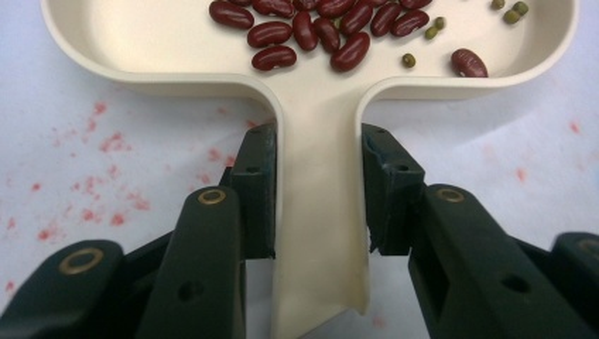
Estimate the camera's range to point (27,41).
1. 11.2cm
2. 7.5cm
1
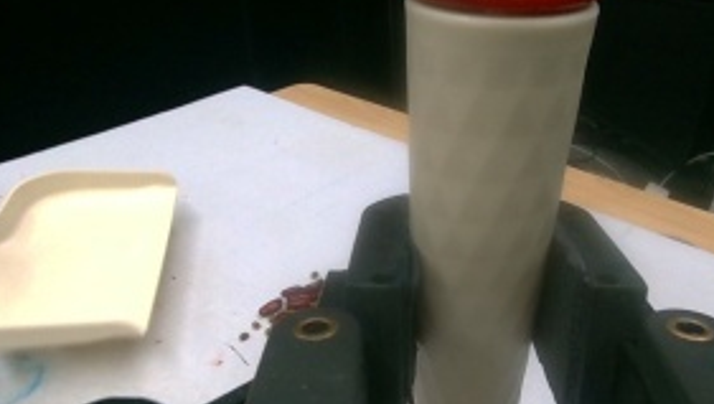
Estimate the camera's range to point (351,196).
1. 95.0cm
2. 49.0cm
2
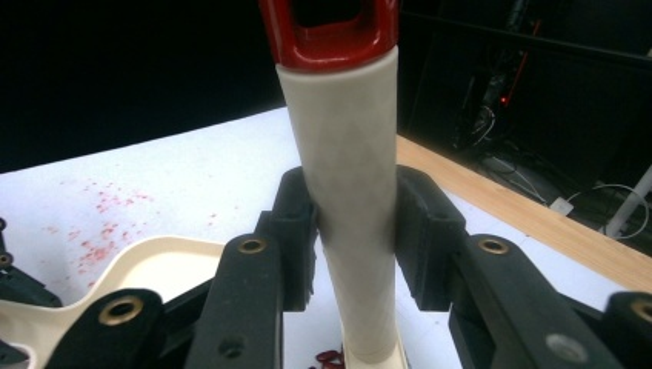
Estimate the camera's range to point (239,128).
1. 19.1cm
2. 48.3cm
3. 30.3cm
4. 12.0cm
2
